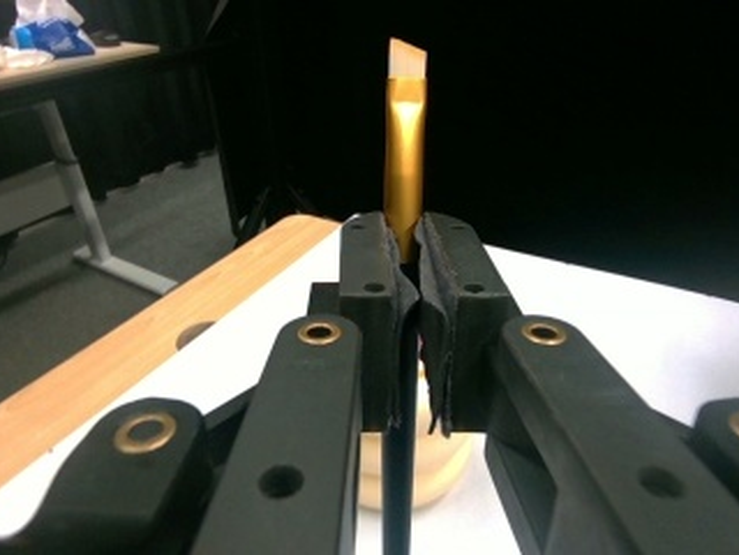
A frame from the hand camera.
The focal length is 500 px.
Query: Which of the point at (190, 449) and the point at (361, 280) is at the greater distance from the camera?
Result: The point at (361, 280).
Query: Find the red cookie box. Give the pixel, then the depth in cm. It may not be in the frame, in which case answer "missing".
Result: missing
